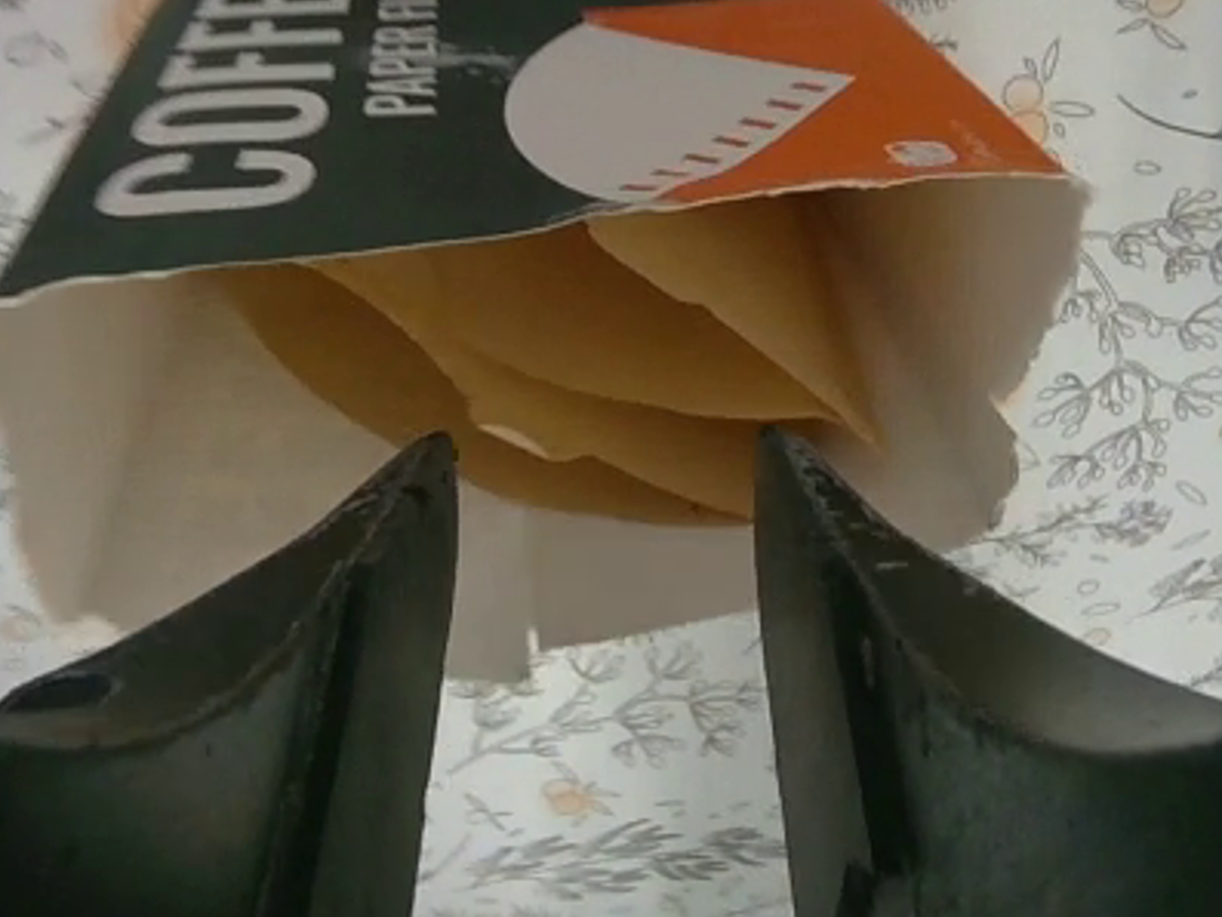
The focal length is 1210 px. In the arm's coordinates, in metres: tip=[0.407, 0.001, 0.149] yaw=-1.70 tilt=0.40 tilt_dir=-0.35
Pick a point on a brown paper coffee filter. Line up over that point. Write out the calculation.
Brown paper coffee filter: at (746, 256)
Going straight down, the gripper lands at: (583, 337)
Offset right in the image ≈ 0.024 m
Offset up in the image ≈ 0.012 m
Image right, in the arm's axes = (cos(yaw), sin(yaw)) = (cos(-1.70), sin(-1.70)) = (-0.129, -0.992)
Image up, in the arm's axes = (-sin(yaw), cos(yaw)) = (0.992, -0.129)
Move = offset right · image right + offset up · image up = 0.024 · (-0.129, -0.992) + 0.012 · (0.992, -0.129) = (0.009, -0.025) m
Goal = tip + move = (0.407, 0.001) + (0.009, -0.025) = (0.416, -0.024) m
Distance to move = √(0.009² + (-0.025)²) = 0.027 m
Lined up before moving (within 0.02 m)? 0.027 ≥ 0.02, so no
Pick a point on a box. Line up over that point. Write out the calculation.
Box: at (324, 109)
Going straight down, the gripper lands at: (583, 337)
Offset right in the image ≈ -0.036 m
Offset up in the image ≈ 0.031 m
Image right, in the arm's axes = (cos(yaw), sin(yaw)) = (cos(-1.70), sin(-1.70)) = (-0.129, -0.992)
Image up, in the arm's axes = (-sin(yaw), cos(yaw)) = (0.992, -0.129)
Move = offset right · image right + offset up · image up = -0.036 · (-0.129, -0.992) + 0.031 · (0.992, -0.129) = (0.035, 0.032) m
Goal = tip + move = (0.407, 0.001) + (0.035, 0.032) = (0.442, 0.033) m
Distance to move = √(0.035² + 0.032²) = 0.047 m
Lined up before moving (within 0.02 m)? 0.047 ≥ 0.02, so no
